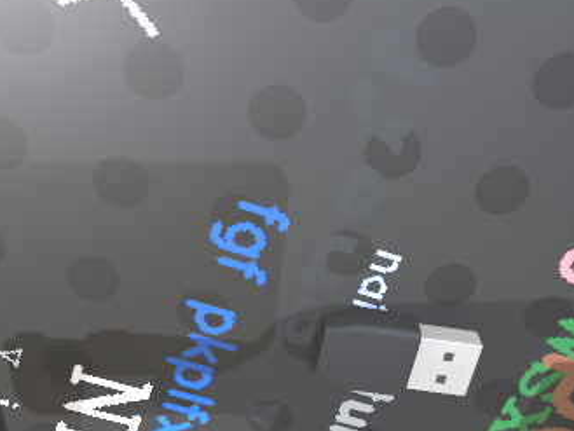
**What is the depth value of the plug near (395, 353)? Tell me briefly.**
Somewhere near 12.4 centimetres.

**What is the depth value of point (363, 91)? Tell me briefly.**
Somewhere near 10.8 centimetres.

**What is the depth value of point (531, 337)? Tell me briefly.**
Somewhere near 13.1 centimetres.

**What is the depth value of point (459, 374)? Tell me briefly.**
Somewhere near 12.8 centimetres.

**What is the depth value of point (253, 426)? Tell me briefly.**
Somewhere near 14.1 centimetres.

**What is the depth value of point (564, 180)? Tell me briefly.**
Somewhere near 11.6 centimetres.

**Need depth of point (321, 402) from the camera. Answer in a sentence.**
I'd estimate 13.8 centimetres.

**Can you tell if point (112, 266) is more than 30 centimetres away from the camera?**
No.

